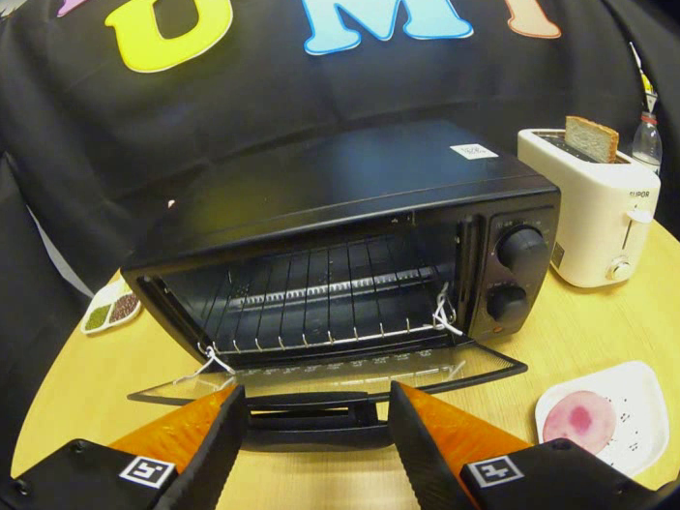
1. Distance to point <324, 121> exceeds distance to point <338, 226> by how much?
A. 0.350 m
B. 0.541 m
A
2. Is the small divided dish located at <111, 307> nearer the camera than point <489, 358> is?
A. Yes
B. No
B
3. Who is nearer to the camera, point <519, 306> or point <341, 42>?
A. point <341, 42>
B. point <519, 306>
B
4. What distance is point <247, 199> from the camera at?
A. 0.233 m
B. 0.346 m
A
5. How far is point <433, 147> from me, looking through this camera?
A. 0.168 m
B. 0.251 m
B
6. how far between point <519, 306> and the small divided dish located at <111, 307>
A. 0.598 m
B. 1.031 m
A
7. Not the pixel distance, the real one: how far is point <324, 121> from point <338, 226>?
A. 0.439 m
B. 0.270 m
A
